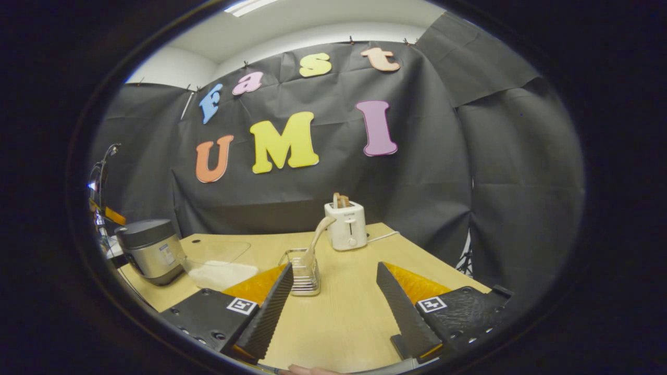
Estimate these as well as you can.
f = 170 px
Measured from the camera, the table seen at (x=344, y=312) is 24.5 cm away.
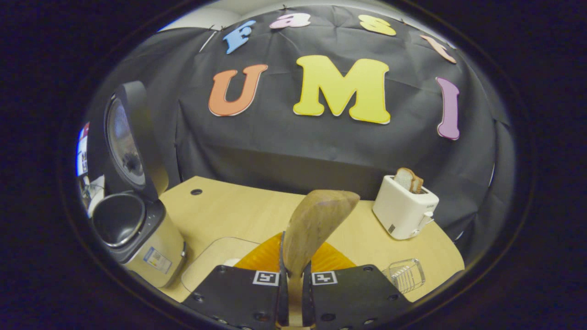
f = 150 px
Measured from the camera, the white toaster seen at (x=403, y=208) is 32.0 cm away.
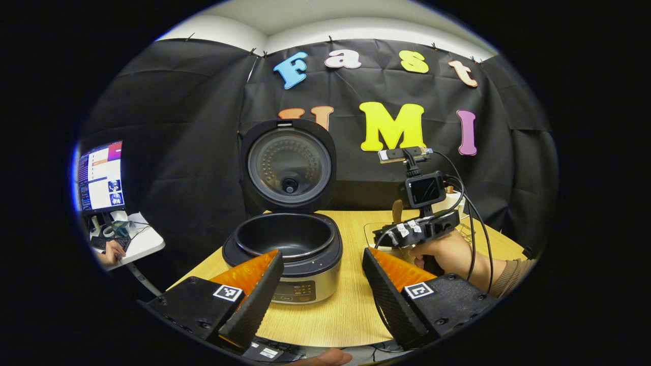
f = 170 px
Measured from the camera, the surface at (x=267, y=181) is 36.9 cm away.
